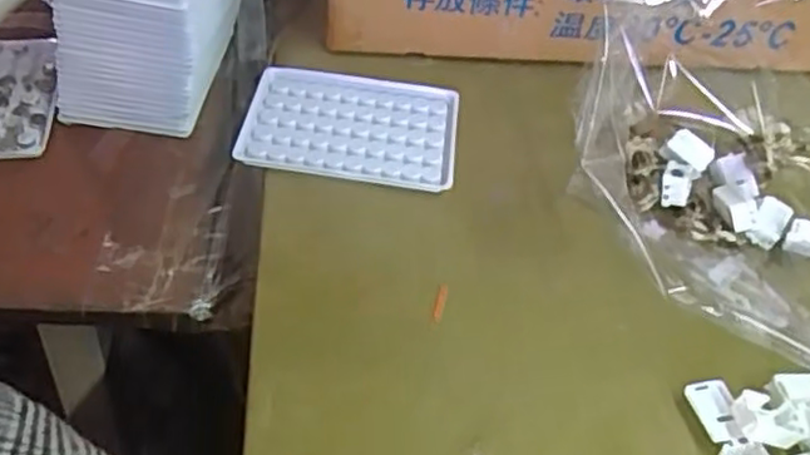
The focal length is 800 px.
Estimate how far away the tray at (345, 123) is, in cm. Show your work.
Edges: (245, 114), (456, 144)
Physical size ≈ 13.5 cm
Apparent size = sqrt((456 - 245)^2 + (144 - 114)^2) = 213 px
Depth = focal length * physical size / apparent size = 800 * 13.5 / 213 = 50.7 cm
